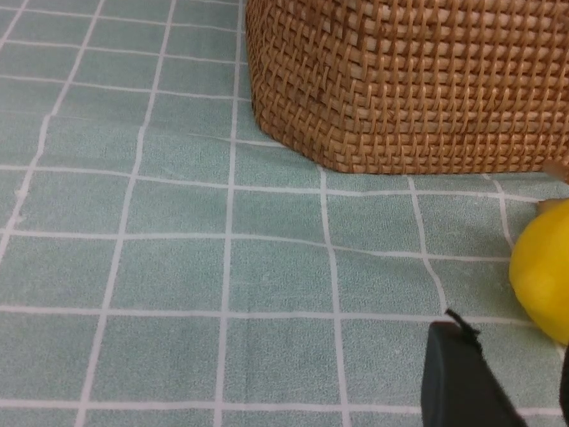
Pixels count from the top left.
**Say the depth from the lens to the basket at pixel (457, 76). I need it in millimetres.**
approximately 272 millimetres

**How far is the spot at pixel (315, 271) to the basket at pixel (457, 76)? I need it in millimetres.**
approximately 115 millimetres

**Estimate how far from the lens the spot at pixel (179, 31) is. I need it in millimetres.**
approximately 389 millimetres

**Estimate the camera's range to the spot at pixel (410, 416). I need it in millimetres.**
approximately 213 millimetres

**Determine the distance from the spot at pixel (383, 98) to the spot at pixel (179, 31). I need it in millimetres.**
approximately 178 millimetres

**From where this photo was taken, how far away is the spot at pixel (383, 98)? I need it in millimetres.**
approximately 273 millimetres

